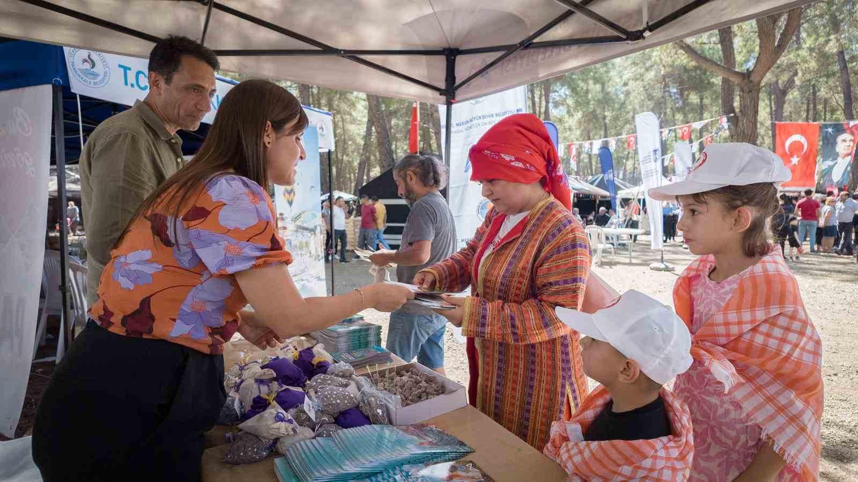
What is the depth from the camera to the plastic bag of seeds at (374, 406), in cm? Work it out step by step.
Opposite edges: (362, 389), (388, 424)
Real span across the line of sight: about 13.9 cm
Apparent span = sqrt((388 - 362)^2 + (424 - 389)^2) = 44 px
Focal length: about 480 px
Depth = focal length * real span / apparent span = 480 * 13.9 / 44 = 151.6 cm
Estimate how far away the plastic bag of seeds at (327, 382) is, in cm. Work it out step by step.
Opposite edges: (306, 385), (349, 381)
Real span across the line of sight: about 15.1 cm
Apparent span = sqrt((349 - 306)^2 + (385 - 381)^2) = 43 px
Depth = focal length * real span / apparent span = 480 * 15.1 / 43 = 168.6 cm
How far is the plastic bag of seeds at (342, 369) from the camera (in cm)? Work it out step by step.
Opposite edges: (328, 368), (354, 373)
Real span across the line of sight: about 10.1 cm
Apparent span = sqrt((354 - 328)^2 + (373 - 368)^2) = 26 px
Depth = focal length * real span / apparent span = 480 * 10.1 / 26 = 186.5 cm
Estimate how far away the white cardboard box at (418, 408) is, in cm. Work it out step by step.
Opposite edges: (389, 414), (465, 388)
Real span across the line of sight: about 27.1 cm
Apparent span = sqrt((465 - 389)^2 + (414 - 388)^2) = 80 px
Depth = focal length * real span / apparent span = 480 * 27.1 / 80 = 162.6 cm
